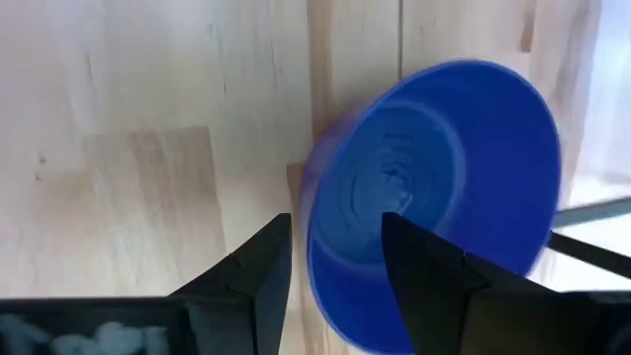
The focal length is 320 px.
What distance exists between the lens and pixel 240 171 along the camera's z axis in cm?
14.2

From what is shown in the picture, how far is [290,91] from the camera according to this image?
140 millimetres

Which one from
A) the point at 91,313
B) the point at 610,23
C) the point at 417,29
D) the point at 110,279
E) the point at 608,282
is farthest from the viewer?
the point at 608,282

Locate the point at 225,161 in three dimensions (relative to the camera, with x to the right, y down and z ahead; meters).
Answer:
(-0.039, -0.007, 0.138)

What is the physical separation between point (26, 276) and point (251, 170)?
96 mm

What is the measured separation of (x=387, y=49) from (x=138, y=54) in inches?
4.23

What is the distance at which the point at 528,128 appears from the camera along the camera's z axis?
140 millimetres

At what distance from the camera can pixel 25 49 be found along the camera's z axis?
0.342 feet

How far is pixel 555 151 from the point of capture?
0.453 feet

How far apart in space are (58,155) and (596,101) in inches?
12.50

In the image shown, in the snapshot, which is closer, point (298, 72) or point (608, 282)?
point (298, 72)

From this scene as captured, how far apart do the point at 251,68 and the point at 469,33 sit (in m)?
0.118

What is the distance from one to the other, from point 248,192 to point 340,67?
0.234 feet

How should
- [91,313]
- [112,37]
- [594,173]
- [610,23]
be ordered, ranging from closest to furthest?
[91,313]
[112,37]
[610,23]
[594,173]

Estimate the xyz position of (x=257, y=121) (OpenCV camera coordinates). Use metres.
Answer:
(-0.024, -0.024, 0.139)

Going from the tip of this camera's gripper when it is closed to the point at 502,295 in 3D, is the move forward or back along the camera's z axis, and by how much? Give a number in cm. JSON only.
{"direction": "back", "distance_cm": 5.2}

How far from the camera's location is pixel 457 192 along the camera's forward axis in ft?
0.564

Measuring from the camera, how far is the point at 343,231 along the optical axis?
0.524ft

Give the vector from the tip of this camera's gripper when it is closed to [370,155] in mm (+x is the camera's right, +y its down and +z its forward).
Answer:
(16, -29, 44)

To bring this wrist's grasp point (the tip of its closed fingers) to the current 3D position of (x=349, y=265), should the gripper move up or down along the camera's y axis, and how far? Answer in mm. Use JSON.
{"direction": "down", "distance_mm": 27}

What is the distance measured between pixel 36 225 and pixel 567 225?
33.8 cm

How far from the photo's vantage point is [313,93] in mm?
144

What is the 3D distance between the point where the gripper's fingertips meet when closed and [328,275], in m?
0.053

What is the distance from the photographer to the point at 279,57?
135mm

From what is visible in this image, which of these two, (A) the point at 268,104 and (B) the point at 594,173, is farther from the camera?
(B) the point at 594,173

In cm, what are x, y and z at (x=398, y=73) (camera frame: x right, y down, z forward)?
(4.2, -5.2, 15.7)

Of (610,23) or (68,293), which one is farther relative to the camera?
(610,23)
